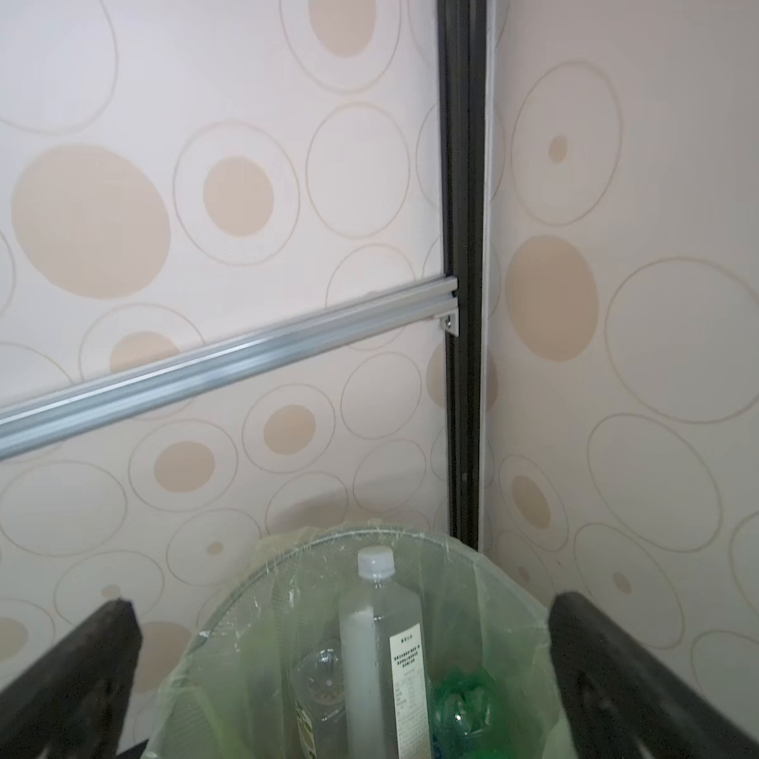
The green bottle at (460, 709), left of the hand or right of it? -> To line up with the green bottle at (460, 709), the gripper must shift right.
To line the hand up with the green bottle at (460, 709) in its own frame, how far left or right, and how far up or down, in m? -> To center the green bottle at (460, 709) on the tool axis, the gripper moves 0.094 metres to the right and 0.283 metres down.
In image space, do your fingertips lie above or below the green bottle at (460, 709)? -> The fingertips appear above the green bottle at (460, 709) in the picture.
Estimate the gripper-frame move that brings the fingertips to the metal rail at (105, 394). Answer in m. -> Measured from the fingertips in the gripper's frame, the metal rail at (105, 394) lies 0.189 metres to the left, 0.079 metres down and 0.240 metres forward.
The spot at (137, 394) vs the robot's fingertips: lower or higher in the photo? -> In the photo, the spot at (137, 394) appears higher than the robot's fingertips.
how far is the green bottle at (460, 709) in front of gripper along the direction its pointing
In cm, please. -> The along-axis distance from the fingertips to the green bottle at (460, 709) works out to 12.5 centimetres.
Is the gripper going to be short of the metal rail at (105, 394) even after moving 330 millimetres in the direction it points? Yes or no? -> no
